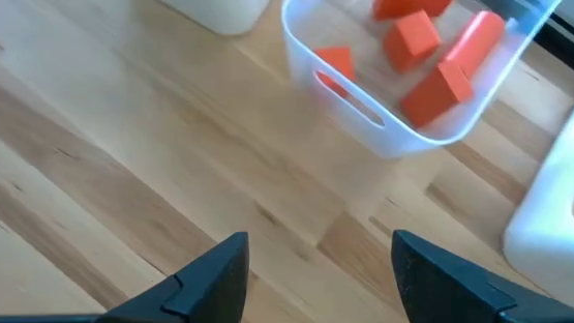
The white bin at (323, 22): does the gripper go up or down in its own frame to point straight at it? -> up
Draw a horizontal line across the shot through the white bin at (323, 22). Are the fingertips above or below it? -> below
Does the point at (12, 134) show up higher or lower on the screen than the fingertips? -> higher
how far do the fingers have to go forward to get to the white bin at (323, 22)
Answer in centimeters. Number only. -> 23.7
